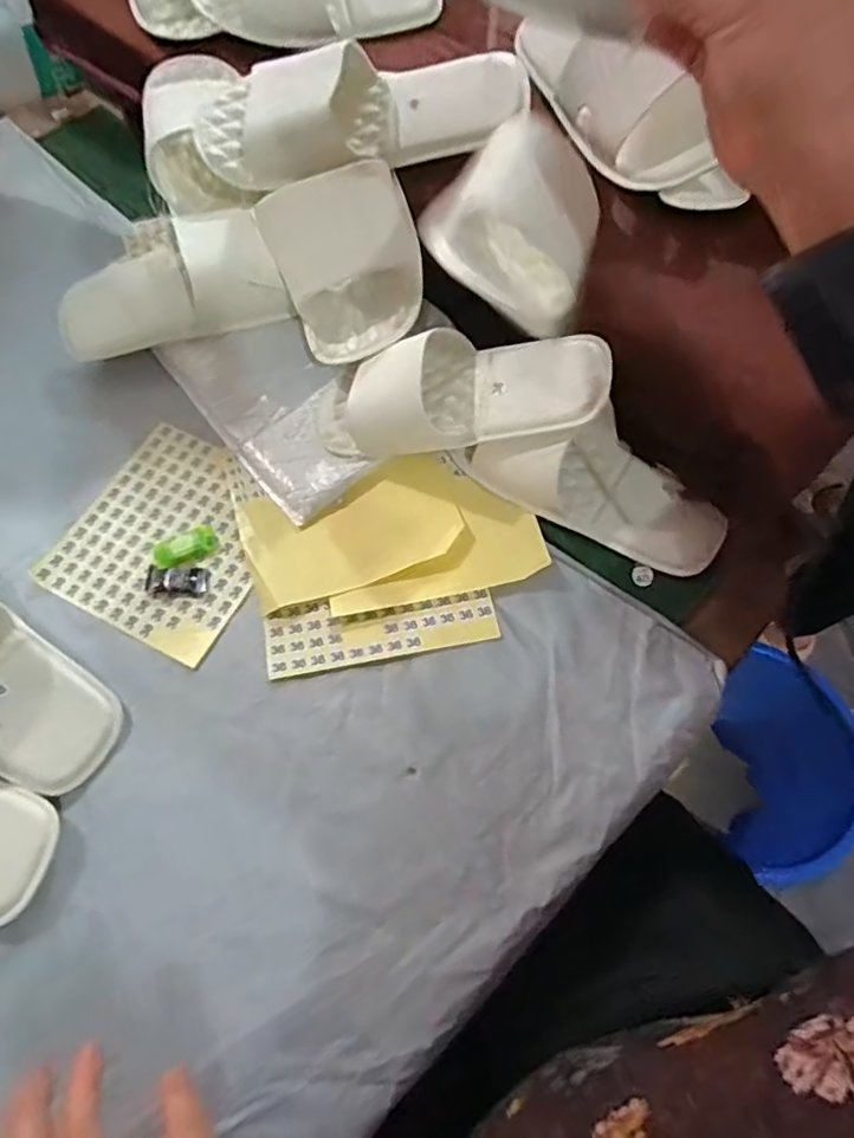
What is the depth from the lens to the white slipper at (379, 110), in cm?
54.8
